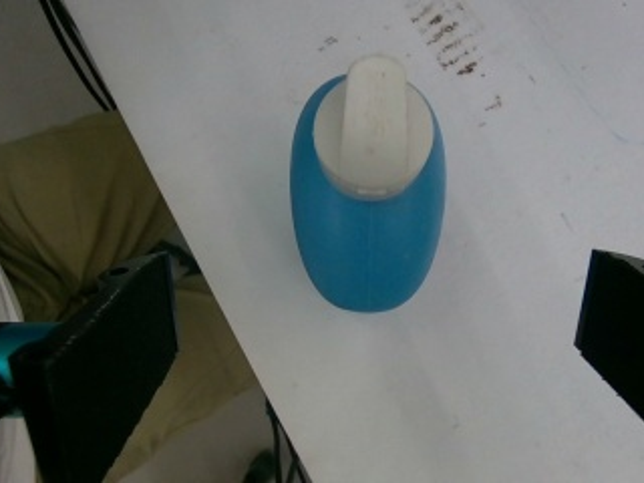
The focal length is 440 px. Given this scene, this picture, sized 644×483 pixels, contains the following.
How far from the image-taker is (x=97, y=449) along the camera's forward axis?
0.231ft

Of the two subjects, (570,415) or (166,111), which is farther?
(166,111)

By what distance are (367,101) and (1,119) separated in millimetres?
1276

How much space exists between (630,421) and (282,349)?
0.23m

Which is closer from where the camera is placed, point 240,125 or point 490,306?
point 490,306

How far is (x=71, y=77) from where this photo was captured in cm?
107.4

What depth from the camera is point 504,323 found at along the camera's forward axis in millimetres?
293

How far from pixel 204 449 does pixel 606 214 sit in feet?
3.05

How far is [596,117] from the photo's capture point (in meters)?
0.31

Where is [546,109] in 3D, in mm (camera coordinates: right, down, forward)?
(162, -95, 311)

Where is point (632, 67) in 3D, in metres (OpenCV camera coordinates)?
(0.227, -0.127, 0.312)

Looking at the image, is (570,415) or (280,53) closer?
(570,415)

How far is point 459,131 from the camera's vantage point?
0.31 m

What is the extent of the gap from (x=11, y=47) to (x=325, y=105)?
1327mm

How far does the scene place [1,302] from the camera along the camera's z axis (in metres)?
0.39

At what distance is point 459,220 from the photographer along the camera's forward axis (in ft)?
1.00

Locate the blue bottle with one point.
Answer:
(367, 202)

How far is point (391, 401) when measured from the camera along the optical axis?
29.0cm
